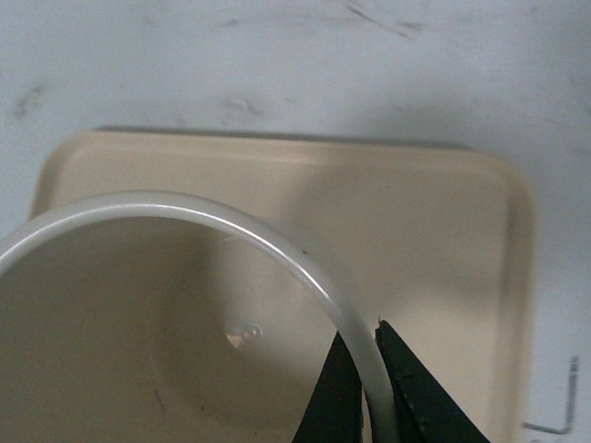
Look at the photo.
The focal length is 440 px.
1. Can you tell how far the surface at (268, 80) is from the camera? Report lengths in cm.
~28.4 centimetres.
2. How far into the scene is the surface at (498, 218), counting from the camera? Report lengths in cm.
~22.5 centimetres.
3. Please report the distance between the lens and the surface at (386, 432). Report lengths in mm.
~77 millimetres.
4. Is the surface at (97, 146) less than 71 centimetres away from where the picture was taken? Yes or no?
Yes.
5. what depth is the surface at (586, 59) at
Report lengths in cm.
~23.1 centimetres.
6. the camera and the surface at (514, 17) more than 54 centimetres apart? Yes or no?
No.
